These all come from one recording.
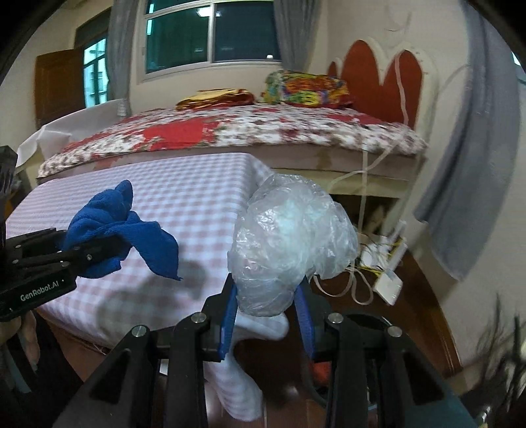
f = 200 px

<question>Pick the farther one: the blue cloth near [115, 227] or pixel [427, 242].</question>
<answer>Pixel [427, 242]</answer>
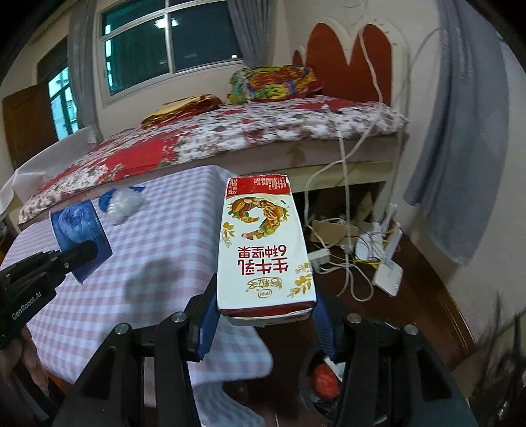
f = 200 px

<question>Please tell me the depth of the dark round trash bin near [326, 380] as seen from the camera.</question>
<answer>About 336 mm</answer>
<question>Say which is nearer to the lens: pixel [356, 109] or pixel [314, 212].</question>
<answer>Pixel [356, 109]</answer>
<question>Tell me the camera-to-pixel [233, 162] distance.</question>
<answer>About 573 mm</answer>
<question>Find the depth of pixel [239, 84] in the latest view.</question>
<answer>About 1200 mm</answer>
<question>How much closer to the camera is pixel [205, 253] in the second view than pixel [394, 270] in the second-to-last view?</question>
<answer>501 mm</answer>
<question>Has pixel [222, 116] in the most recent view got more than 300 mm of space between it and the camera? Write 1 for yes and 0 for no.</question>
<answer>1</answer>
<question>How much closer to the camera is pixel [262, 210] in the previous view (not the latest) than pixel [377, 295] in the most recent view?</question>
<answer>517 mm</answer>
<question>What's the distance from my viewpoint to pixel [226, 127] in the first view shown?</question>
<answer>About 585 mm</answer>
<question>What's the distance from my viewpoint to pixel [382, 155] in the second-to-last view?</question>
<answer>About 599 mm</answer>
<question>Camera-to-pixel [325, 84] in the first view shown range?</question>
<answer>About 1108 mm</answer>
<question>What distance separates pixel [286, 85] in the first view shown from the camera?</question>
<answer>About 1174 mm</answer>
